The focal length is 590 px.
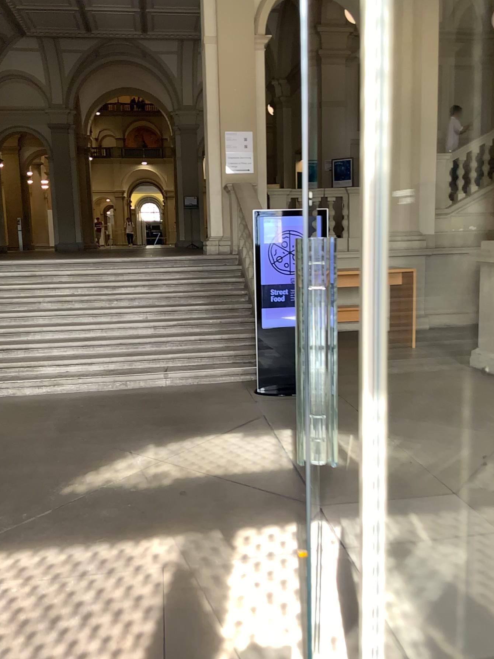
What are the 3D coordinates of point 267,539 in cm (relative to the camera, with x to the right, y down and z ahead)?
(10, 108, 303)

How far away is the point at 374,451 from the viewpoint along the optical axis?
5.45 ft

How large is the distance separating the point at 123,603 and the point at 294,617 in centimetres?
73

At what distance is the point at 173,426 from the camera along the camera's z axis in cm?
486

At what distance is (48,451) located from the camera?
4330 mm

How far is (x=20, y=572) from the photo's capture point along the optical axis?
9.08 ft

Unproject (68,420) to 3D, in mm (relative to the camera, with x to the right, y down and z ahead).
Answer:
(-1523, 776, 5007)

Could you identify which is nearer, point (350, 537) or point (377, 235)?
point (377, 235)

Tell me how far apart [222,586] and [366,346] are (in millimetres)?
1541

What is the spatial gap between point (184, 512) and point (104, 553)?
0.57 metres

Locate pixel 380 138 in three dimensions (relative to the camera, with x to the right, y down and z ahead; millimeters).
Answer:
(365, -522, 1598)

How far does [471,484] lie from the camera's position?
3592mm

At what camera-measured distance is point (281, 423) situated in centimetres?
495

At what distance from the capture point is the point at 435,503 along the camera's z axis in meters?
3.38

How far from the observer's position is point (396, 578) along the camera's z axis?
267 centimetres

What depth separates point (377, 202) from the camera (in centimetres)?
161

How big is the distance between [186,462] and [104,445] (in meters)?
0.73

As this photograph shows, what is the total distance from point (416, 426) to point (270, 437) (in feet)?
3.87

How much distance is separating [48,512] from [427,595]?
2099mm
